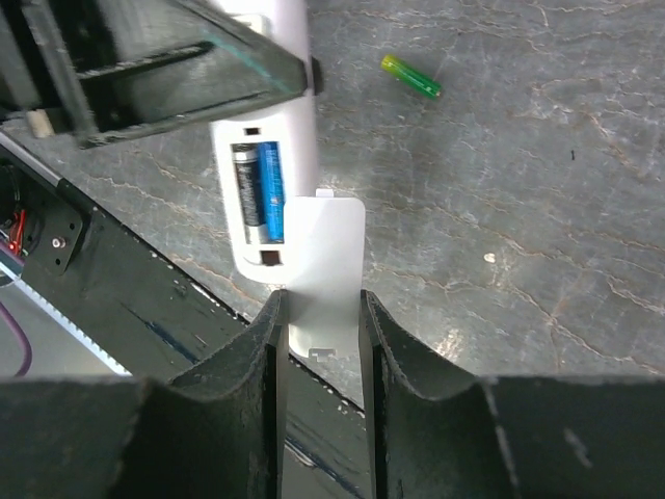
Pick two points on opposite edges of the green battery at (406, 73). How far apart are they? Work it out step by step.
True size: about 4.4 cm
Opposite edges: (382, 59), (439, 94)
Apparent size = sqrt((439 - 382)^2 + (94 - 59)^2) = 67 px
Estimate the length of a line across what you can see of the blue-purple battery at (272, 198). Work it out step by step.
True size: about 4.2 cm
Opposite edges: (266, 143), (278, 242)
Apparent size = sqrt((278 - 266)^2 + (242 - 143)^2) = 100 px
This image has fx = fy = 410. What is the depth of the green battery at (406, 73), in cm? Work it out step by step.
Depth = focal length * true size / apparent size = 410 * 4.4 / 67 = 26.9 cm
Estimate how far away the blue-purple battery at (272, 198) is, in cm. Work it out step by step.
Depth = focal length * true size / apparent size = 410 * 4.2 / 100 = 17.2 cm
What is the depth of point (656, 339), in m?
0.248
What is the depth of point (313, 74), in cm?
16.7
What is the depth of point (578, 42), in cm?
24.1
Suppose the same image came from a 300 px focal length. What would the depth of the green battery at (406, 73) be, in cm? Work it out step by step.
Depth = focal length * true size / apparent size = 300 * 4.4 / 67 = 19.7 cm
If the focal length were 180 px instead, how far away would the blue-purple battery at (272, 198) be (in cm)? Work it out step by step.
Depth = focal length * true size / apparent size = 180 * 4.2 / 100 = 7.6 cm
